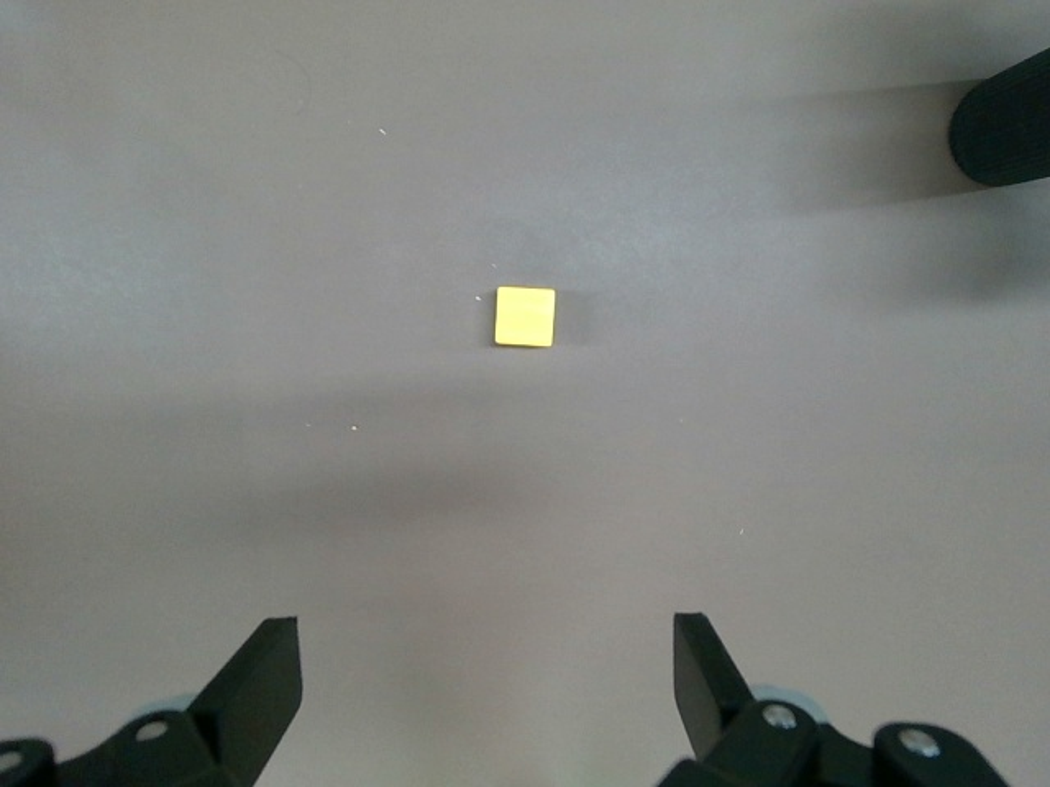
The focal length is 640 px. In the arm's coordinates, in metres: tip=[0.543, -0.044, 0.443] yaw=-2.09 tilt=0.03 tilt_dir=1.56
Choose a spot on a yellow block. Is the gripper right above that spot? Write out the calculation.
Yellow block: pixel (522, 307)
Where the gripper would land: (527, 396)
Gap right in the picture: about -0.001 m
Gap up in the picture: about 0.085 m
Picture right, in the arm's axes = (cos(yaw), sin(yaw)) = (cos(-2.09), sin(-2.09)) = (-0.496, -0.868)
Picture up, in the arm's axes = (-sin(yaw), cos(yaw)) = (0.868, -0.496)
Move = gap right * picture right + gap up * picture up = -0.001 * (-0.496, -0.868) + 0.085 * (0.868, -0.496) = (0.074, -0.041) m
New position = tip + move = (0.543, -0.044) + (0.074, -0.041) = (0.617, -0.085) m
Length of the move = sqrt(0.074^2 + (-0.041)^2) = 0.085 m
Lined up (within 0.02 m)? 0.085 >= 0.02, so no
